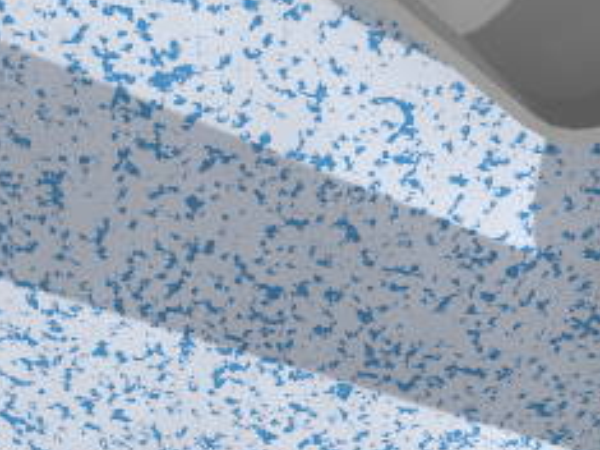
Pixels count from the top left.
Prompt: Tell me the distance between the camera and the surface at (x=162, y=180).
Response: 298 mm

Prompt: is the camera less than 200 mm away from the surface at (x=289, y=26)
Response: Nope

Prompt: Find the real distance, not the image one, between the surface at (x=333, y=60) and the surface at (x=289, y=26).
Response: 15 mm

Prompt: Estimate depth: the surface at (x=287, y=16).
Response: 273 mm

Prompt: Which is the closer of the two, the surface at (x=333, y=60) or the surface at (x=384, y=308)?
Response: The surface at (x=333, y=60)

